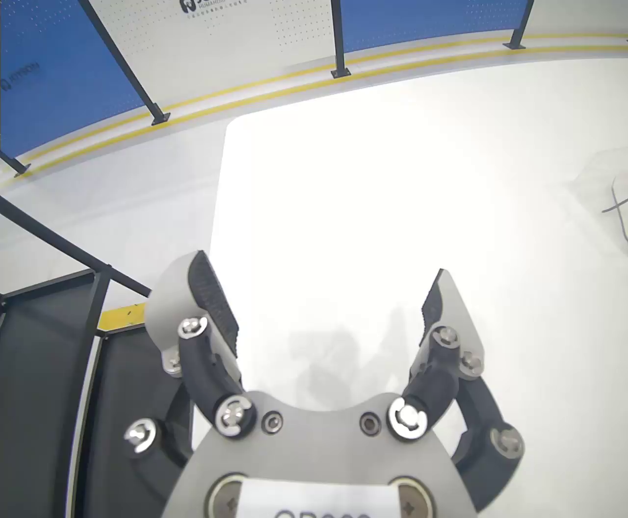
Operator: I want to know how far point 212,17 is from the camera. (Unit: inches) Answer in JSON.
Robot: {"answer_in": 51.3}
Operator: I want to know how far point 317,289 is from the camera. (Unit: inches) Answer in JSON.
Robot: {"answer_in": 8.4}
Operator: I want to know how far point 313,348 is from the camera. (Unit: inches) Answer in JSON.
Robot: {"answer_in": 7.3}
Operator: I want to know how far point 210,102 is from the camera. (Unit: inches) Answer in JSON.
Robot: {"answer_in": 67.2}
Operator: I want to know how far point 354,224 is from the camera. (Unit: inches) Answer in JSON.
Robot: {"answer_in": 9.6}
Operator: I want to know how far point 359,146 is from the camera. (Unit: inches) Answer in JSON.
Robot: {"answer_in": 12.3}
